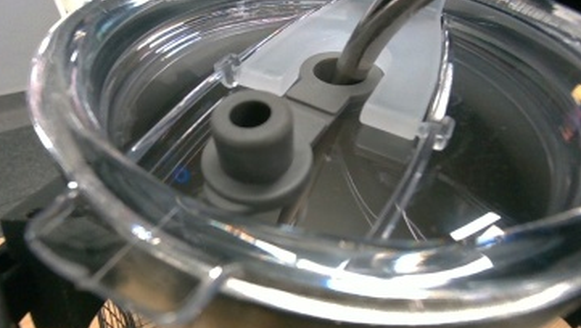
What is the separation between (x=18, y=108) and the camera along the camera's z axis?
4.667 ft

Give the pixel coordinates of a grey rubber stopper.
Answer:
[253, 137]

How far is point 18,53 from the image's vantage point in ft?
4.293

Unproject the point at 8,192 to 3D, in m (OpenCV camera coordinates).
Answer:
(-0.930, 0.093, 1.148)

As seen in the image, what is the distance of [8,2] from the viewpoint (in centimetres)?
117.7

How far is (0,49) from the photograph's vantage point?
1262 millimetres

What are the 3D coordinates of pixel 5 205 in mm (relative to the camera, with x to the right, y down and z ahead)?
(-913, 131, 1115)

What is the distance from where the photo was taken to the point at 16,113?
4.634 ft

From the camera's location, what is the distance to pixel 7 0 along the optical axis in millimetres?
1173

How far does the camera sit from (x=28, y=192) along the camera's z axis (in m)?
1.154

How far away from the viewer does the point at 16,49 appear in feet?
4.239

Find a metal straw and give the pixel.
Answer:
(388, 13)
